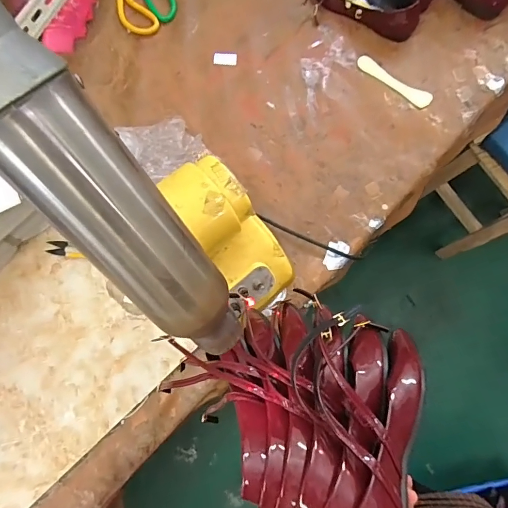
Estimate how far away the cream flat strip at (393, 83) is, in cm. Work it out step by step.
Edges: (357, 60), (430, 104)
Actual size ≈ 15.1 cm
Apparent size = √((430 - 357)² + (104 - 60)²) = 85 px
Focal length ≈ 380 px
Distance = focal length × actual size / apparent size = 380 × 15.1 / 85 = 67.5 cm
